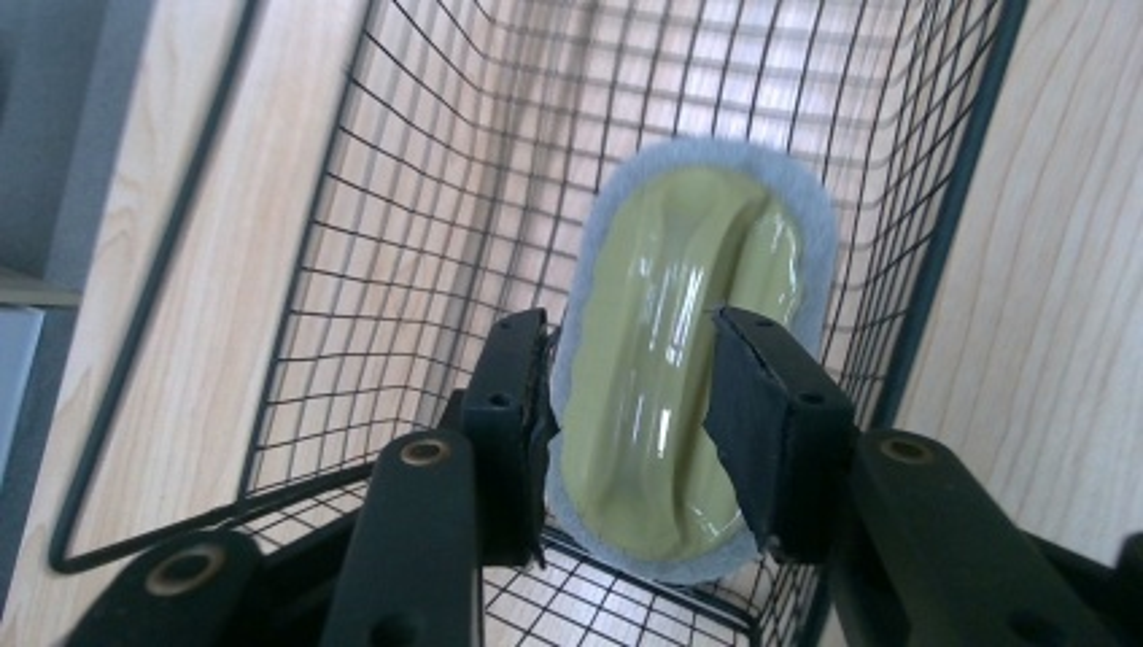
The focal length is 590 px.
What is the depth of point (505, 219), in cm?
22.4
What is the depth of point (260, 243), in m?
0.268
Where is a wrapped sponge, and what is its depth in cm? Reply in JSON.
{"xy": [675, 284], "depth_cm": 16.4}
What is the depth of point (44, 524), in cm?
30.7
